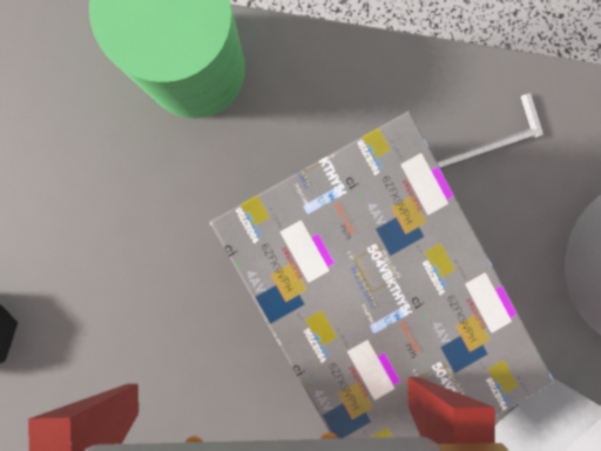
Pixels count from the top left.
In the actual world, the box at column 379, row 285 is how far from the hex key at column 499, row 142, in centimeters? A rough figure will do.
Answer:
13 cm
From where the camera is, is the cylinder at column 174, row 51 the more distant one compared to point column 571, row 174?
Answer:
no
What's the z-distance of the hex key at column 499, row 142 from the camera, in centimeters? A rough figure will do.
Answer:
23 cm
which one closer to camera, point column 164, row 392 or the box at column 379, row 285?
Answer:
the box at column 379, row 285
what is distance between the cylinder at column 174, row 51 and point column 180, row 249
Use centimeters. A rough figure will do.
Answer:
11 cm
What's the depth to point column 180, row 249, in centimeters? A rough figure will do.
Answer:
23 cm
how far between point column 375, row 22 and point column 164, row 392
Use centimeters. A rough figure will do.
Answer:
116 cm
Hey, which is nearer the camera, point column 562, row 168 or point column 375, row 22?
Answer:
point column 562, row 168
